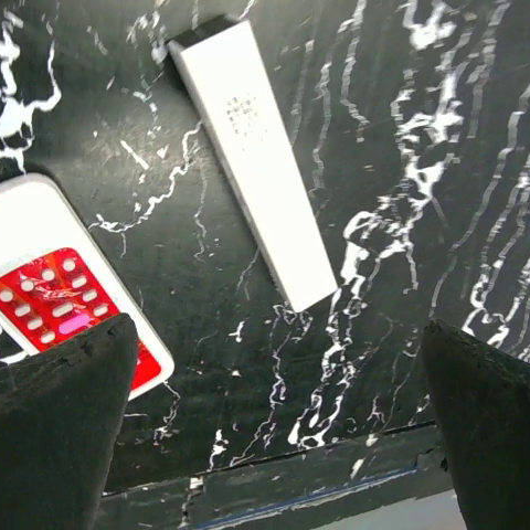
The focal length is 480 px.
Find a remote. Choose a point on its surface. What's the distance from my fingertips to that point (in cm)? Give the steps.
Where the fingertips would meet: pixel (277, 326), depth ≈ 14.9 cm
Remote: pixel (9, 242), depth ≈ 19.5 cm
Ahead = object depth - fingertip depth = 19.5 - 14.9 = 4.6 cm
Right of the fingertips ≈ -11.1 cm
Down from the fingertips ≈ -2.9 cm
Distance = sqrt(ahead^2 + right^2 + down^2) = sqrt(4.6^2 + (-11.1)^2 + (-2.9)^2) = 12.4 cm
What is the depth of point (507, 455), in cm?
9.3
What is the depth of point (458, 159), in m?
0.296
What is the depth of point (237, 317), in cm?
28.8
